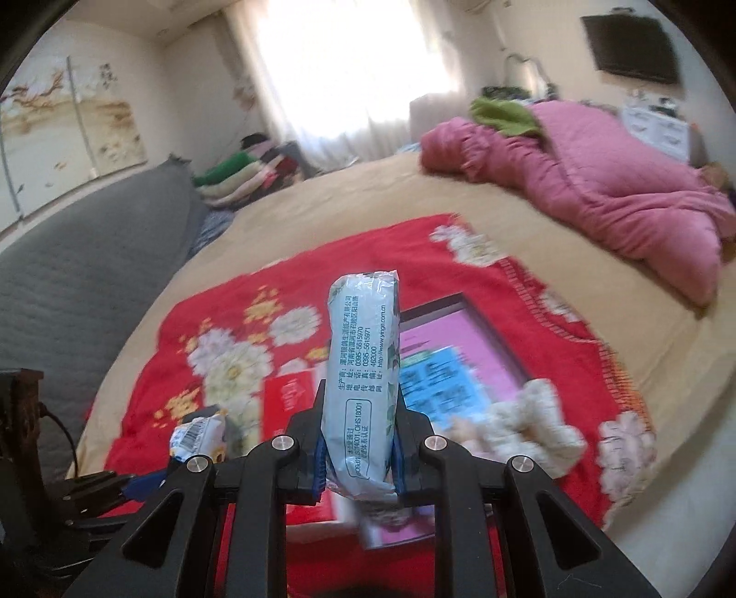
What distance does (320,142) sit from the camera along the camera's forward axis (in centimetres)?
233.8

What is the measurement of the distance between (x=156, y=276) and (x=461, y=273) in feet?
3.965

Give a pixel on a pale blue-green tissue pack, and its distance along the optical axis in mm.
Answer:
[363, 368], 86 mm

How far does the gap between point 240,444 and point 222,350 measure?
249 millimetres

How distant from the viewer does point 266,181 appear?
1734mm

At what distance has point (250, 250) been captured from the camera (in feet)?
3.147

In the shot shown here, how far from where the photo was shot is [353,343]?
89 millimetres

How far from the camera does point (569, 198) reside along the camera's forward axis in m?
0.505

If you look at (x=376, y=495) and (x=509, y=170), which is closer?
(x=376, y=495)

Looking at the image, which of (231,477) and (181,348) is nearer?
(231,477)

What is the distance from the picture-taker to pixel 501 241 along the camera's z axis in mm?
570

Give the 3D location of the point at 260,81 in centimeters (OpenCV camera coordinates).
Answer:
(-96.5, -219.8, 186.3)

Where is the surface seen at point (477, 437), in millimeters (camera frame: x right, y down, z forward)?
(111, 118, 241)

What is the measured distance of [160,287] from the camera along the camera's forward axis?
39.97 inches

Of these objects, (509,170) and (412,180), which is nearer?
(509,170)

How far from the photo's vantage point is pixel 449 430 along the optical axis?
0.257 m

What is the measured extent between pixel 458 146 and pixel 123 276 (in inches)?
53.94

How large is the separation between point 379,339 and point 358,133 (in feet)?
9.334
